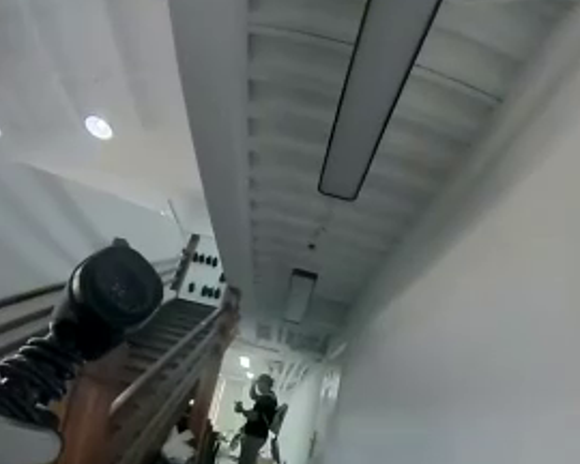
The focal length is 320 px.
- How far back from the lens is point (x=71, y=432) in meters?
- 0.773 m
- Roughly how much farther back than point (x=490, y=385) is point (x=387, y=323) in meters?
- 1.322 m
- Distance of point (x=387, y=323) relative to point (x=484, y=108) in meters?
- 1.448 m
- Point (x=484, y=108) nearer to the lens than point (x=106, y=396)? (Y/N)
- N
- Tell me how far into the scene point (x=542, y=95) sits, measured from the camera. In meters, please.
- 1.015 m
